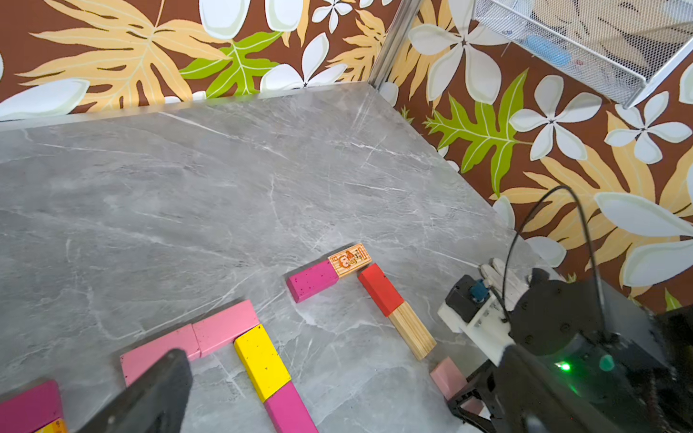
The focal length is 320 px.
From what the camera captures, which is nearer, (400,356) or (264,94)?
(400,356)

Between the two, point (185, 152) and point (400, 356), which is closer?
point (400, 356)

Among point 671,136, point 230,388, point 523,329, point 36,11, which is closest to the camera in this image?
point 523,329

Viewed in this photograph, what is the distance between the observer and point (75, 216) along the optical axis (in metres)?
0.352

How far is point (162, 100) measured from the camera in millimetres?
516

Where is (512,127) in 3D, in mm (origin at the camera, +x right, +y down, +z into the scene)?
(338, -172, 643)

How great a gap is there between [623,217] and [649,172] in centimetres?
8.3

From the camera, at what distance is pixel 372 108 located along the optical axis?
720mm

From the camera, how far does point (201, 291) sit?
1.180 ft

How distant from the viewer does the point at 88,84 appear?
43.1cm

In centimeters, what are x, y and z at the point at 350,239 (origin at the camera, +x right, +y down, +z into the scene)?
(0.5, 3.0, 47.8)

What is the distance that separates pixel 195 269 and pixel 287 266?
107 millimetres

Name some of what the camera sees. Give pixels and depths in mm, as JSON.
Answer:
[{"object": "magenta block", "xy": [313, 280], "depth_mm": 400}, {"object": "pink bar", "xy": [204, 336], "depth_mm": 323}, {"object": "yellow block", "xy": [261, 361], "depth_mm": 330}, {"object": "red block", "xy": [380, 290], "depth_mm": 431}, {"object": "printed block", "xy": [349, 259], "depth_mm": 441}]

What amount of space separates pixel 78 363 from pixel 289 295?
0.650 ft

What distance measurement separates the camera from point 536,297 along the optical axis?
0.255 meters

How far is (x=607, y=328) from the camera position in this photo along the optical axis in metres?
0.201

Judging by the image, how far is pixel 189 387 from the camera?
10.3cm

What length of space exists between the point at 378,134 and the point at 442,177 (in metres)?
0.157
